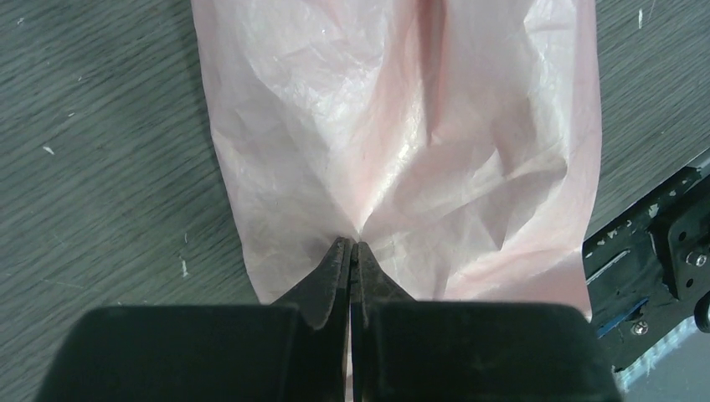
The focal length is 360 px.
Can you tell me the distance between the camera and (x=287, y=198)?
136mm

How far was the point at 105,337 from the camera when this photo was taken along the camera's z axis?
0.106 ft

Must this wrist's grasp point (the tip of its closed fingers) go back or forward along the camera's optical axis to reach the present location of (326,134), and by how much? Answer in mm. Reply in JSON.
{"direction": "back", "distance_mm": 23}

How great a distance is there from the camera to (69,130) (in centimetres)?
11.3

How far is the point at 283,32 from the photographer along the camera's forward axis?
0.376ft

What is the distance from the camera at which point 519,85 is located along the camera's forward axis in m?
0.124

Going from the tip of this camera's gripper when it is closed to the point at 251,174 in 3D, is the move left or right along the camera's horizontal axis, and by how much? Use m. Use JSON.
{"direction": "left", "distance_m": 0.035}

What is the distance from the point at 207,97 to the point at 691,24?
235 mm

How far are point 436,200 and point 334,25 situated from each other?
74 mm

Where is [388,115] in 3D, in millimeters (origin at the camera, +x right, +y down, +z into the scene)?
(13, -33, 137)

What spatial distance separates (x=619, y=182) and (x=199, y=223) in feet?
0.702

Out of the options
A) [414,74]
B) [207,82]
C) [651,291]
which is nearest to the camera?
[207,82]

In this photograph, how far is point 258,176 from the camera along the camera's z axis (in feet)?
0.433

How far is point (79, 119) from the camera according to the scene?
0.372 ft

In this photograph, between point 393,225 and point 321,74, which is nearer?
point 321,74

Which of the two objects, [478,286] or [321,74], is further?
[478,286]

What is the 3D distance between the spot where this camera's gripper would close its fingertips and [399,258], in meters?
0.022

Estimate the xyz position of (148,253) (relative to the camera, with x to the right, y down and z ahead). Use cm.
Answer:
(-7.5, 1.8, 13.1)

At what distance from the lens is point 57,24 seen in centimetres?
10.5

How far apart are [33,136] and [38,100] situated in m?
0.012

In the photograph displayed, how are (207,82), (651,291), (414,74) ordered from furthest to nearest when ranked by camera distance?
(651,291) → (414,74) → (207,82)

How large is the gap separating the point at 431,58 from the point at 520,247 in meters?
0.083

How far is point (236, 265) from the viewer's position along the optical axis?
143mm

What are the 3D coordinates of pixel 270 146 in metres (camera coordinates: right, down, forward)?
(-0.030, -0.020, 0.128)

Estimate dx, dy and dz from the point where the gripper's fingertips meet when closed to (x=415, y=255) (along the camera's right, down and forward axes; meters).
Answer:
(0.028, 0.004, 0.002)

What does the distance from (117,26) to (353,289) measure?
10.7cm
